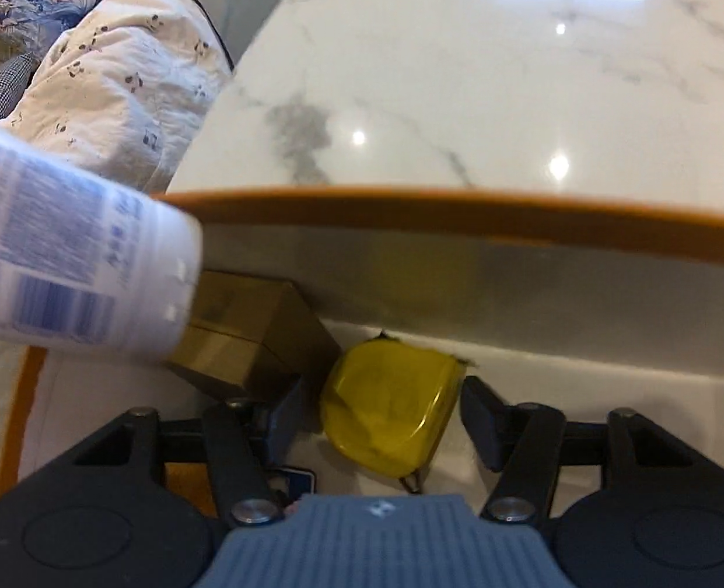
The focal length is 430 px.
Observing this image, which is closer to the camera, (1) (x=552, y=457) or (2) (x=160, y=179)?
(1) (x=552, y=457)

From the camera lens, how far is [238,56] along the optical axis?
0.816 m

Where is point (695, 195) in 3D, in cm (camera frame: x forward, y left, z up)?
(16.2, -15.9, 4.6)

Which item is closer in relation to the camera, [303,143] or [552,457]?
[552,457]

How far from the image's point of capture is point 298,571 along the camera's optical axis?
46mm

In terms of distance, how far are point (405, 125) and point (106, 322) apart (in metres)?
0.209

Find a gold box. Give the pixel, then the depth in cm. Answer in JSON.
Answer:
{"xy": [252, 336], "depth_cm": 14.9}

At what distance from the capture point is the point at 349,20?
323 millimetres

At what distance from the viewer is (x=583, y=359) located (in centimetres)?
15.4

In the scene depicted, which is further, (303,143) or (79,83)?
(79,83)

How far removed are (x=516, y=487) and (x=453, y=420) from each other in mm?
110

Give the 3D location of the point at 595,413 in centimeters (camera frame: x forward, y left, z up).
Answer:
(14.7, -8.9, -4.7)

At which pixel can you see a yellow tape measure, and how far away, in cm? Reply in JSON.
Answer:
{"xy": [388, 403], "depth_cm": 16.5}

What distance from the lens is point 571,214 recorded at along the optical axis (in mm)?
72

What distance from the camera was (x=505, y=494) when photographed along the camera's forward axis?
0.061m

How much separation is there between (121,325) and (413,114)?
213 millimetres

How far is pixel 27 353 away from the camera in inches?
4.78

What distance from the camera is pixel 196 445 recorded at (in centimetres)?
8.7

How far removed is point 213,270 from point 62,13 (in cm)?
115.3
